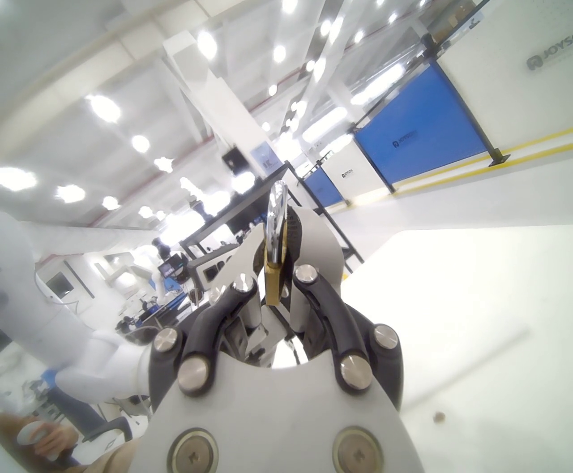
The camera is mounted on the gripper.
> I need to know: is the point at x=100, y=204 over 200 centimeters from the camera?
yes
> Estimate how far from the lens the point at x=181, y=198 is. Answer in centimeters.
around 624.5 centimeters
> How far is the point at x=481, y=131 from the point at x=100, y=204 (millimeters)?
around 6937 millimeters
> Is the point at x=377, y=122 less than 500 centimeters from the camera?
yes
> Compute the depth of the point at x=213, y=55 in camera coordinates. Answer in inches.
around 146.7 inches
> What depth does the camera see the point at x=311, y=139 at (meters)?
around 6.461 meters
